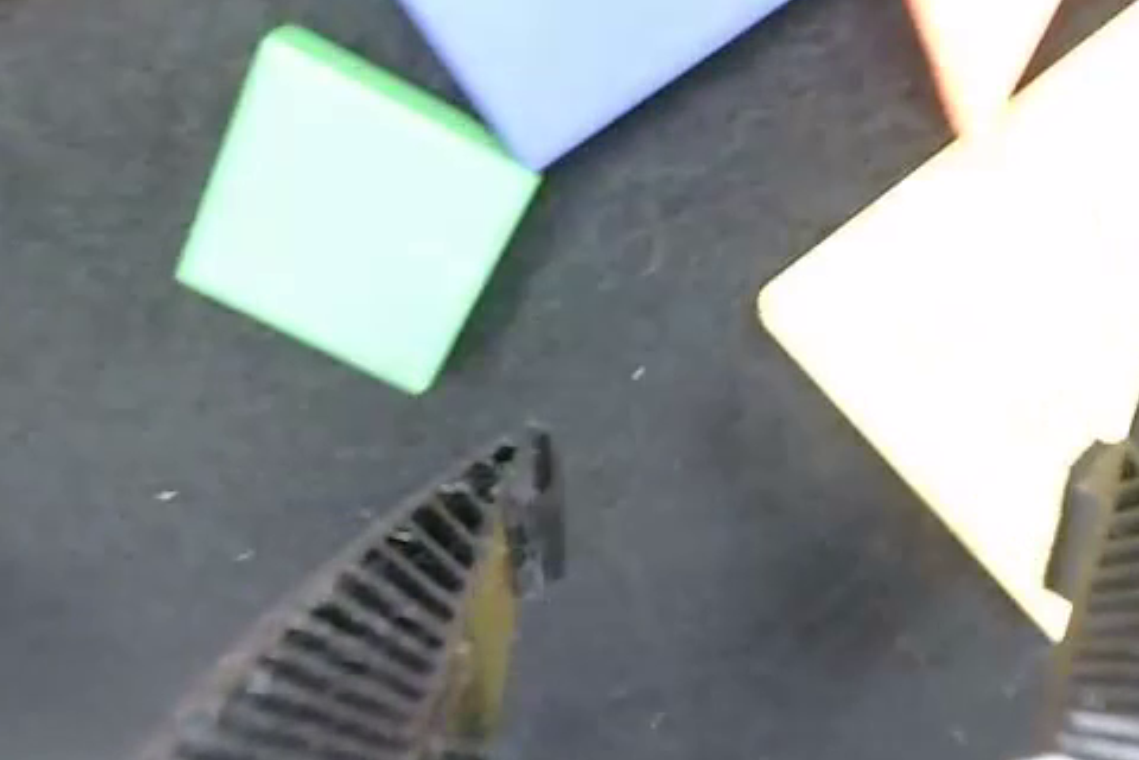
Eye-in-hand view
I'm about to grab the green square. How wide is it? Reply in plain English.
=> Maybe 36mm.
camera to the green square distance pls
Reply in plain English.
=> Roughly 135mm.
